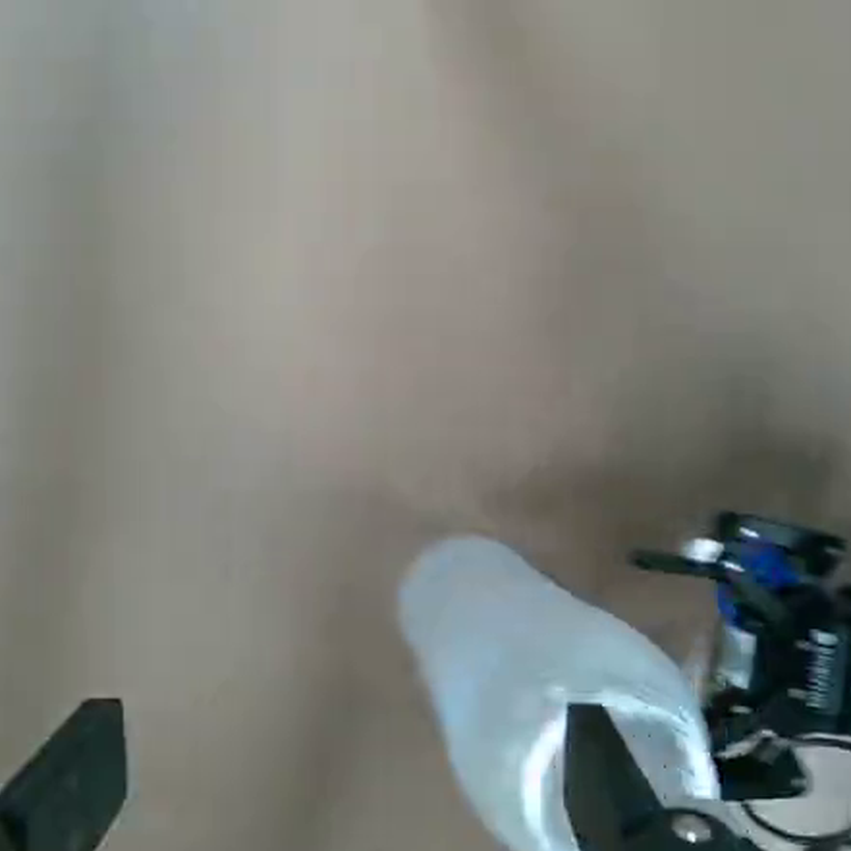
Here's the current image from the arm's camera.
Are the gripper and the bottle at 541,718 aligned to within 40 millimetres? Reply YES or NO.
NO.
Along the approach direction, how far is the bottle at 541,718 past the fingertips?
Roughly 87 millimetres.
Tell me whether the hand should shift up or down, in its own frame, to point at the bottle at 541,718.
Down.
